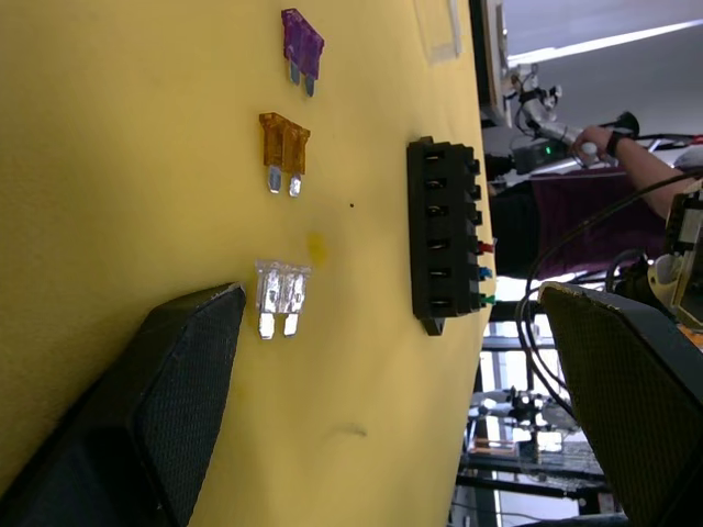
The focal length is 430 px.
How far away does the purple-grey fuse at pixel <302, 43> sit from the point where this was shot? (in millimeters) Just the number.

129

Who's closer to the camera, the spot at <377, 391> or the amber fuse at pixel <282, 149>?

amber fuse at pixel <282, 149>

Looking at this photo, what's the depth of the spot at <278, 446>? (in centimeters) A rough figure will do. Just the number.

11

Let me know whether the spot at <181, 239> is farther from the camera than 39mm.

yes

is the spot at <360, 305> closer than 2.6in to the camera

no

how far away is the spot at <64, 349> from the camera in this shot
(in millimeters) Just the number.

64

